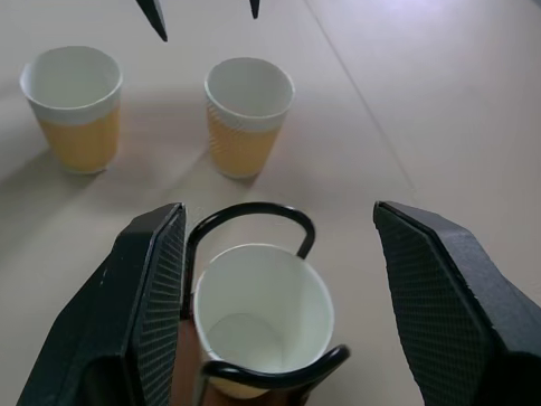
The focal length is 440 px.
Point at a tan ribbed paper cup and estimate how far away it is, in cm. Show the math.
Pixel: (72, 84)
Endpoints: (56, 49), (110, 161)
Size in the image = sqrt((110 - 56)^2 + (161 - 49)^2) = 124 px
Actual size ≈ 10.0 cm
Distance = focal length * actual size / size in the image = 440 * 10.0 / 124 = 35.5 cm
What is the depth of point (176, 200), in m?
0.374
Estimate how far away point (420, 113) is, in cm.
49.5
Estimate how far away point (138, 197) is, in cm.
37.0
